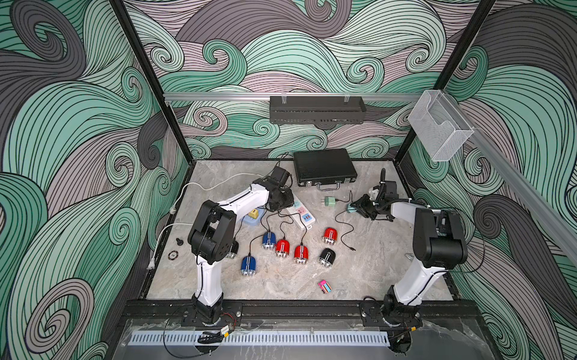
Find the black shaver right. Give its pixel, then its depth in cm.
(327, 256), 85.3 cm
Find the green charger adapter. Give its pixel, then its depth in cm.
(328, 201), 103.1 cm
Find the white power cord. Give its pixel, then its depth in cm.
(172, 210), 105.1 cm
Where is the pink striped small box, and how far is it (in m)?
(324, 286), 0.785 m
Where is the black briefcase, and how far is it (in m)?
(325, 175), 1.071 m
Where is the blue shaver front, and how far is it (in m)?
(248, 264), 0.833 m
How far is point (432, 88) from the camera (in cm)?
94.6
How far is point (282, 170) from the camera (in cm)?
77.7
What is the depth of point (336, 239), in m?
0.916
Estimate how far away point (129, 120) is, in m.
0.794
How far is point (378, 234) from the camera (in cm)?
94.7
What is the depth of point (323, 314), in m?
0.758
